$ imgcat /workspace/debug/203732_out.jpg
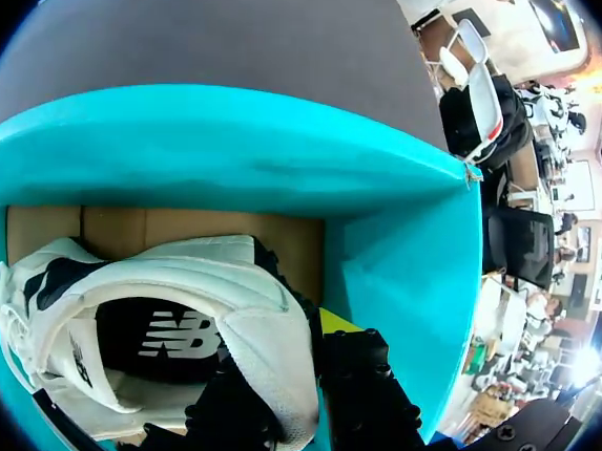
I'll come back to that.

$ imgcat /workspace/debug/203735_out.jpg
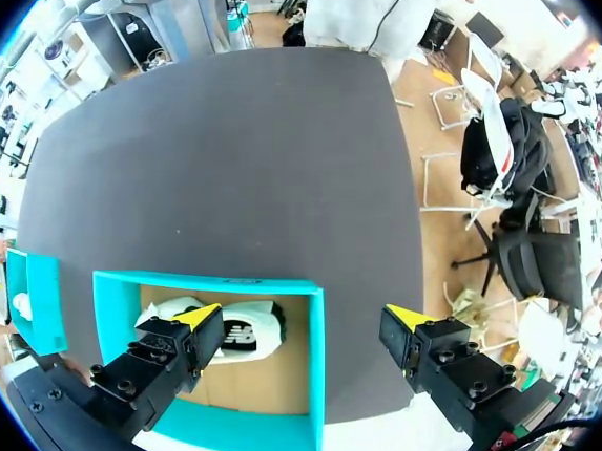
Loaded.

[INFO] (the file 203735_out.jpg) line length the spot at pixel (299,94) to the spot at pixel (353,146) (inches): 7.3
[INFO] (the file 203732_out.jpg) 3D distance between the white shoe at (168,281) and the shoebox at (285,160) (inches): 2.5
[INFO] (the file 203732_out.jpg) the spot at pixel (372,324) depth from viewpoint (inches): 4.9
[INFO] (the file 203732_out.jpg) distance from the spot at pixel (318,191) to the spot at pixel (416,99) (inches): 11.8
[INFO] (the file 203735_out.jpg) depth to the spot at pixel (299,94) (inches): 18.5
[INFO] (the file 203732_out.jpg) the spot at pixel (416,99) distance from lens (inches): 10.4
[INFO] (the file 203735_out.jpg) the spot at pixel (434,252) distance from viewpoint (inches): 46.4
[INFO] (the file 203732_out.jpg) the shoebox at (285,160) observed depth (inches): 2.3
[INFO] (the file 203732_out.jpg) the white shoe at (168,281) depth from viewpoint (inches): 2.9
